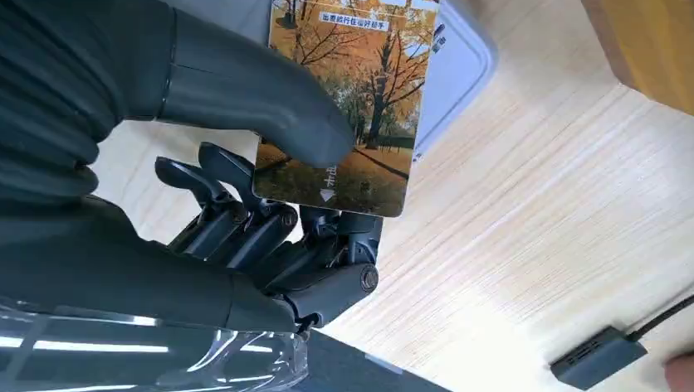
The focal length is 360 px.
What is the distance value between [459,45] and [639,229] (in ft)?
0.713

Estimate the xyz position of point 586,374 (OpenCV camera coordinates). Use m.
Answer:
(0.218, 0.163, 0.324)

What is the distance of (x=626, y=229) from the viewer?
0.249 m

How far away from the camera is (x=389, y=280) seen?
0.773 ft

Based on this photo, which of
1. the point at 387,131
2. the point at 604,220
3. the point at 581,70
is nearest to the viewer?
the point at 387,131

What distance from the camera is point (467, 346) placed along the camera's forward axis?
302 millimetres

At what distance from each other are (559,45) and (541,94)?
24 millimetres

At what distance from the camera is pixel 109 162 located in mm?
173

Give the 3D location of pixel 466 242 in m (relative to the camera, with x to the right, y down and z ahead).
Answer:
(0.076, 0.030, 0.229)

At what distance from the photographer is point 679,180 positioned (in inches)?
9.01

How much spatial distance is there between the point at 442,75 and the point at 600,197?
0.524 ft

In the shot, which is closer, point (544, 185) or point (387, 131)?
point (387, 131)

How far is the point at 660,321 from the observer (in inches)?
12.20

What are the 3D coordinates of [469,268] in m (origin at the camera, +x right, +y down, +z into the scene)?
(0.083, 0.049, 0.243)

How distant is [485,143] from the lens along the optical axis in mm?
189

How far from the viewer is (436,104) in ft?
0.485

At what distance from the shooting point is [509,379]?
0.345m

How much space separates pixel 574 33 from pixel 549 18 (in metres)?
0.016

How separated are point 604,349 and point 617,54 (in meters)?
0.266

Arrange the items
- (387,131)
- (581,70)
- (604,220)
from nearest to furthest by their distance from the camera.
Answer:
1. (387,131)
2. (581,70)
3. (604,220)

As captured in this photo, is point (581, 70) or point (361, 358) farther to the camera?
point (361, 358)

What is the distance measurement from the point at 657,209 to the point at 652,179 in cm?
3.1

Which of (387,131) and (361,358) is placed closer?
(387,131)
